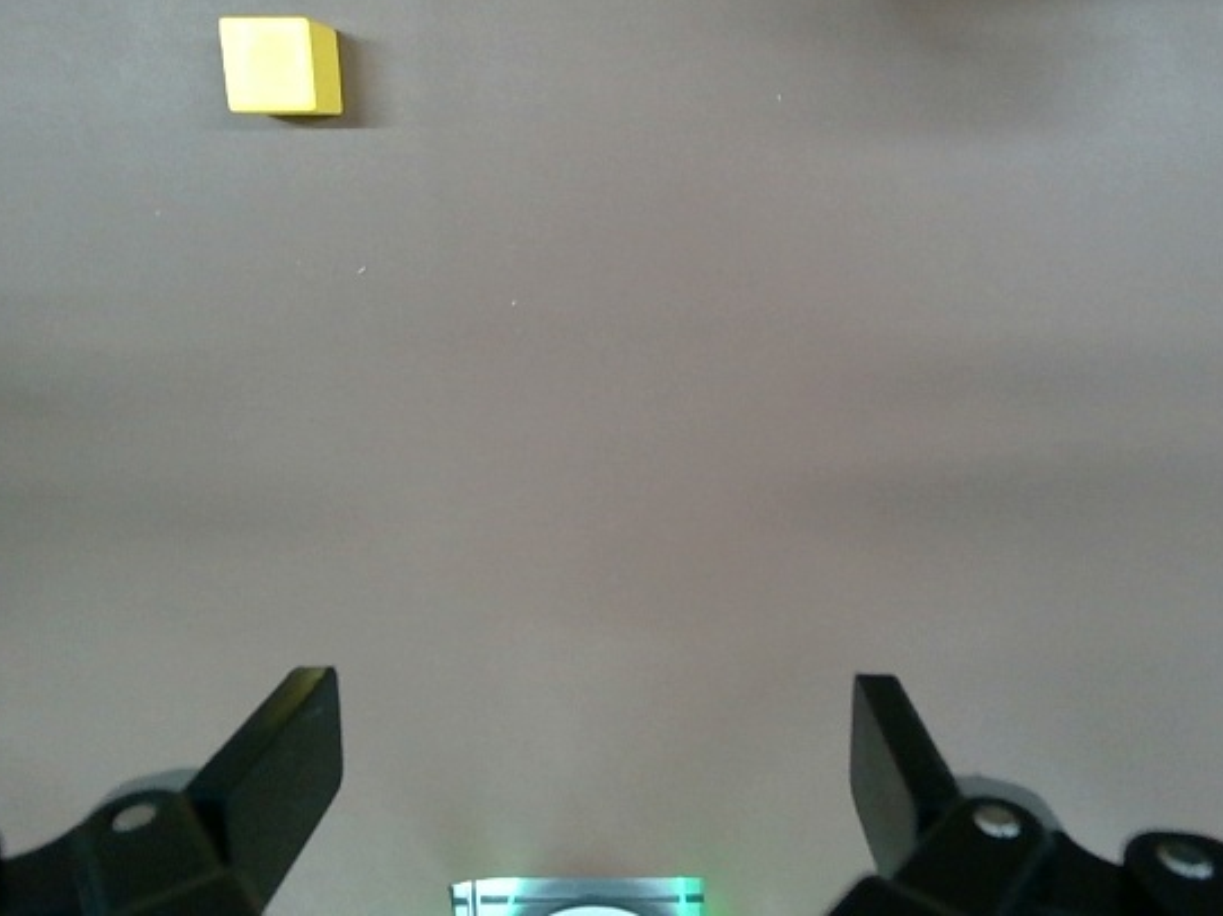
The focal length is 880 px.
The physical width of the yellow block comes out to 5.9 centimeters.
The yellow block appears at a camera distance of 47.2 centimeters.
